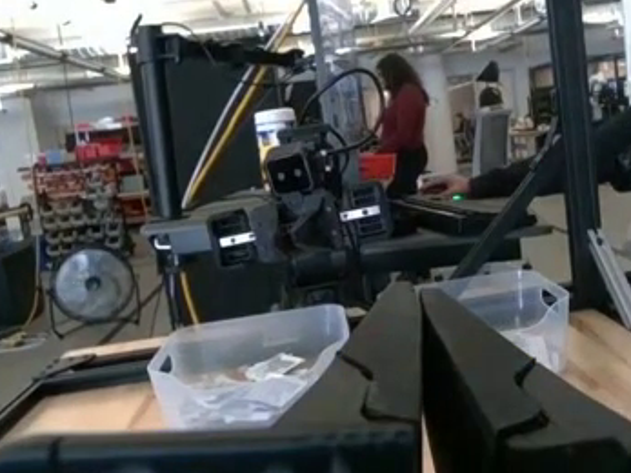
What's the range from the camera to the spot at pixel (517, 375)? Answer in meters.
I'd say 0.070m.
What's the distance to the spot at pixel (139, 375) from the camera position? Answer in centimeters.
That's 58.3cm.
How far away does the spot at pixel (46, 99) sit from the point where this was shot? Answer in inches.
174.3in or so.
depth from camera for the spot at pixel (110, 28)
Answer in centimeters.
It's 427.8cm away.
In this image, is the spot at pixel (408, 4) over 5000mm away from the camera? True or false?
False.
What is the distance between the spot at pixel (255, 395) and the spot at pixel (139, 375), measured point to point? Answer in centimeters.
Somewhere around 14.5cm.
